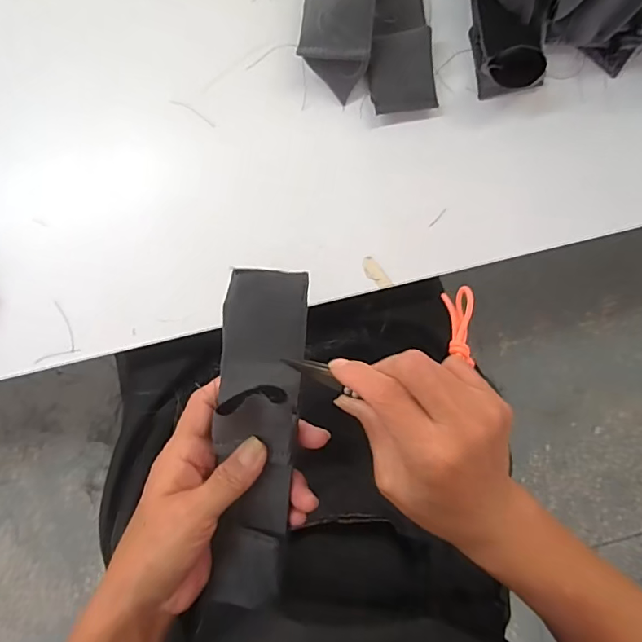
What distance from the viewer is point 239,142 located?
352 millimetres

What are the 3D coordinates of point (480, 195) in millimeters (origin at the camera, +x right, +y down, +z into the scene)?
(119, -94, 368)

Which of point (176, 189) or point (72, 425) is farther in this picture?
point (72, 425)

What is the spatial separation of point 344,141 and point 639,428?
120.8 centimetres

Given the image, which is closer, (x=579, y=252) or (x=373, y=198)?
(x=373, y=198)

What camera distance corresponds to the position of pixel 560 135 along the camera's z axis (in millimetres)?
369

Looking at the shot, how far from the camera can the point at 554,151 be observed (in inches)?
14.61

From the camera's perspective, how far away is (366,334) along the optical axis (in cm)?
45.9

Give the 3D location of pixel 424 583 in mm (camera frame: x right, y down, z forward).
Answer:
(68, 172, 323)

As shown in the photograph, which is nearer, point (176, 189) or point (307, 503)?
point (307, 503)

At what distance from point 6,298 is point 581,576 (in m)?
0.406

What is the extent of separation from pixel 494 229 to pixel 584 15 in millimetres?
140

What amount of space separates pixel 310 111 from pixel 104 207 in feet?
0.529

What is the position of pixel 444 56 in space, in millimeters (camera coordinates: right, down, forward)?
(89, -191, 357)

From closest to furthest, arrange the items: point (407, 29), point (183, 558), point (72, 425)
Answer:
point (183, 558) < point (407, 29) < point (72, 425)

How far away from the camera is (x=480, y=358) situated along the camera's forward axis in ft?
4.037

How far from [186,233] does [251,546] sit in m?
0.215

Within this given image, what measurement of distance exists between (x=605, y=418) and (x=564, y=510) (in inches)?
9.87

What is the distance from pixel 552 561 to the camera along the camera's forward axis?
265mm

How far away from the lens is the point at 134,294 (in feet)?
1.179

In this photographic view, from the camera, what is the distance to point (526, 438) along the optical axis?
1.216 meters

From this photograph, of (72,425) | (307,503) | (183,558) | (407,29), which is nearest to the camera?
(183,558)

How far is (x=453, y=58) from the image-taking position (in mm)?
356
